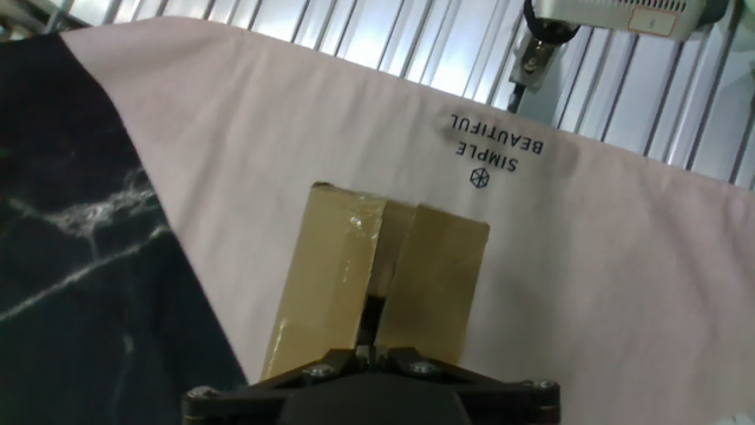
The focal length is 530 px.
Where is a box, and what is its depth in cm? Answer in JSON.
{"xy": [389, 253], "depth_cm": 30.1}
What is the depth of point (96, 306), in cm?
45.0
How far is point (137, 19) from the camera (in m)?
0.472
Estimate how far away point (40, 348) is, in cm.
44.7
